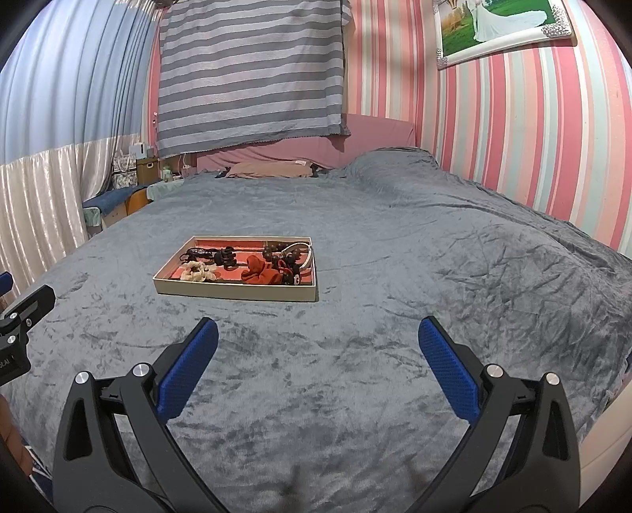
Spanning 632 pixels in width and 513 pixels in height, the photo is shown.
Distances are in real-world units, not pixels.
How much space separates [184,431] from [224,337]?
167mm

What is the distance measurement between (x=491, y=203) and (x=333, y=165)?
4.875 feet

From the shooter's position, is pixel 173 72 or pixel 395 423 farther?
pixel 173 72

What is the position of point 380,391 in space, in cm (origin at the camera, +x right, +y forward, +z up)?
(8.6, 27.6, -18.4)

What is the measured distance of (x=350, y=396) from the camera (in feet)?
0.88

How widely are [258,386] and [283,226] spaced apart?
23.15 inches

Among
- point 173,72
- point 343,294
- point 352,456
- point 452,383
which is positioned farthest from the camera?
point 173,72

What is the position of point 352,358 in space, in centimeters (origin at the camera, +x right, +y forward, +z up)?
(5.3, 32.9, -15.6)

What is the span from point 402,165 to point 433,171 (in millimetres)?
243

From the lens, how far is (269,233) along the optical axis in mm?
743

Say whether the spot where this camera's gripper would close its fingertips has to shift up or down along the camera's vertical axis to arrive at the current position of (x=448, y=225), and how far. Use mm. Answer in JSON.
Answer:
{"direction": "up", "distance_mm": 112}

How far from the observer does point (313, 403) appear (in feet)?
0.84

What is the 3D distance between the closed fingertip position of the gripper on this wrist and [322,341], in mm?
249

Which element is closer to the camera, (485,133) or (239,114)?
(485,133)

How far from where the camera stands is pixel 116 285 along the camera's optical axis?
0.43 metres

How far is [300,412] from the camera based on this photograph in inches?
9.61

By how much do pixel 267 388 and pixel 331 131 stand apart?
194.6 centimetres

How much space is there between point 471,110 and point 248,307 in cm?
170.8

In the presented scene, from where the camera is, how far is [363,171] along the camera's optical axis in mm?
1620

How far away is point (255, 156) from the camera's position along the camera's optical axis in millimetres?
1954

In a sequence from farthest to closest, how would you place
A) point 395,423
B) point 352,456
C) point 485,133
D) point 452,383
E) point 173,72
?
1. point 173,72
2. point 485,133
3. point 395,423
4. point 352,456
5. point 452,383

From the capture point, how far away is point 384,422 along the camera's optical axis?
22.8 centimetres

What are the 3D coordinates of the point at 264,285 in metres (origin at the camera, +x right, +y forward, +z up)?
(-0.091, 0.427, -0.061)

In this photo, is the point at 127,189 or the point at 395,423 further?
the point at 127,189

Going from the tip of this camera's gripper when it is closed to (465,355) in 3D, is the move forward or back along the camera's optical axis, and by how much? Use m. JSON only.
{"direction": "back", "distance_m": 0.059}

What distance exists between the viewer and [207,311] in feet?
1.29

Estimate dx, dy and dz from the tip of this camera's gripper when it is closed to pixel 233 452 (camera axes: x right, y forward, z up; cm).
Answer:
(-8.9, 5.4, -17.7)
